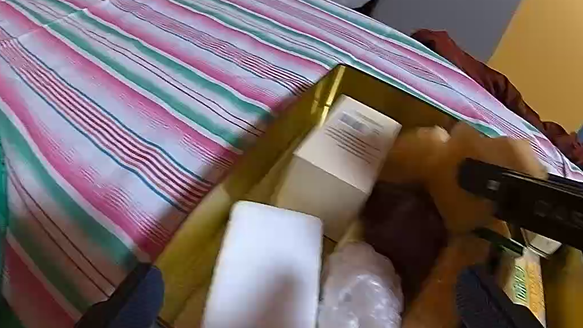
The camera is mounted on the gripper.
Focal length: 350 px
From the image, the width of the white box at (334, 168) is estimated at 5.1 centimeters.
